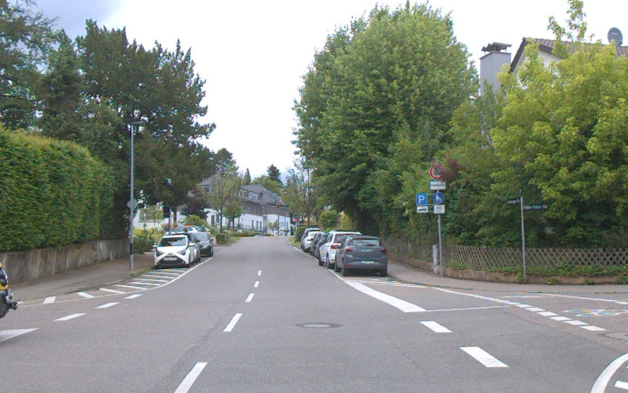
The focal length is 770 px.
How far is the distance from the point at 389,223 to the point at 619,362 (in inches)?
1323

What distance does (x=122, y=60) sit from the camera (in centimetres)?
4037

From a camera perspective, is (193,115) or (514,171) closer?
(514,171)

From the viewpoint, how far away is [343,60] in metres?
45.3

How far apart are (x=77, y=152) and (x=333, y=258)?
11.6 meters

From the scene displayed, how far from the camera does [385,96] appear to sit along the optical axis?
1766 inches

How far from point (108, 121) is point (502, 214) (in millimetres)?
21627

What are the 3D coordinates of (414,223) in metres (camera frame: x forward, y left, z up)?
(34.46, -4.49, -1.13)

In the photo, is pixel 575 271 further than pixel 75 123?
No

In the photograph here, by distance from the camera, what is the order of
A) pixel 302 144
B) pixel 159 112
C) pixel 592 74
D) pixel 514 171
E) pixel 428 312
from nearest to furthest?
1. pixel 428 312
2. pixel 592 74
3. pixel 514 171
4. pixel 159 112
5. pixel 302 144

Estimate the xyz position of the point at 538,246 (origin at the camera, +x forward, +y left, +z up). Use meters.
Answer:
(26.95, -7.91, -1.67)

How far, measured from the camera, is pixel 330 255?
34.6m

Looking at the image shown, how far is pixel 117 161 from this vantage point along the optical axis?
40.0 meters

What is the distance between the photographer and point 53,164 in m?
27.6

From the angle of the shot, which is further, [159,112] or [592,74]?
[159,112]

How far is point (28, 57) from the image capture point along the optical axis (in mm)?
45856

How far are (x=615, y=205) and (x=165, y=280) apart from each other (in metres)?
16.1

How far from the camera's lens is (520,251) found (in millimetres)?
25063

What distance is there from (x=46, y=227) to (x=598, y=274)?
18.6m

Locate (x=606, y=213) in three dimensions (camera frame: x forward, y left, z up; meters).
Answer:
(24.21, -9.26, -0.52)

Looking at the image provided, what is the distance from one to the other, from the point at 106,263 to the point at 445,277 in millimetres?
18423

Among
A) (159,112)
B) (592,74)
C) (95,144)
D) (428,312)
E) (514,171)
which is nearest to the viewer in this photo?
(428,312)

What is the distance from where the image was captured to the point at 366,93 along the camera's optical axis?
45.0 metres
